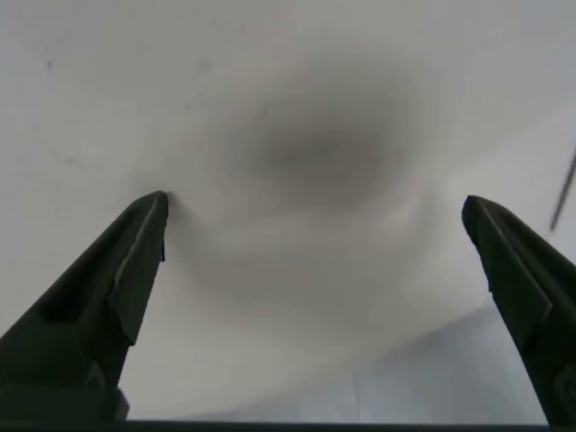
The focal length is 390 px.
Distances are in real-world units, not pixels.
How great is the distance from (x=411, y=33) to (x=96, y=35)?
8.7 cm

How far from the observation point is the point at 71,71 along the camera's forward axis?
0.381ft

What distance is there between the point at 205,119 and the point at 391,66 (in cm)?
6.2

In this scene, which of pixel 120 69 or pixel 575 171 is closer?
pixel 120 69

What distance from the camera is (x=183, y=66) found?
0.12m

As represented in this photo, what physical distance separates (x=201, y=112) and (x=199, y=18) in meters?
0.03

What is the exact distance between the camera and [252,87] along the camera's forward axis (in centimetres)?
12.5

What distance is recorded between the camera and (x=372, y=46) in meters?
0.11

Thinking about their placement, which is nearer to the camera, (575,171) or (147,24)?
(147,24)

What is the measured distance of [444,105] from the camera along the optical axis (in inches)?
5.40

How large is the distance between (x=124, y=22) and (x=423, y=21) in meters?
0.08

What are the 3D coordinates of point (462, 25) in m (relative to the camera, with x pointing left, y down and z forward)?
(-0.049, -0.053, 0.110)

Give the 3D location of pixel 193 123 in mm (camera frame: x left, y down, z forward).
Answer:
(32, -31, 132)

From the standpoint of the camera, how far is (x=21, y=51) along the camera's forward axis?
4.30 inches

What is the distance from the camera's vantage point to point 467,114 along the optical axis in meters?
0.14

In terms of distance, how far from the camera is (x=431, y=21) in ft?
0.35

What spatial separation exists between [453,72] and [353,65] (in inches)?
1.30

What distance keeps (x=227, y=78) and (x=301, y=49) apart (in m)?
0.03

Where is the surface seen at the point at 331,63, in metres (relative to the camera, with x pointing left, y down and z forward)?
(-0.013, -0.046, 0.119)

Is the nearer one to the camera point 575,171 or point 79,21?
point 79,21

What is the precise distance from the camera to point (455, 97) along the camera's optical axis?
134 millimetres
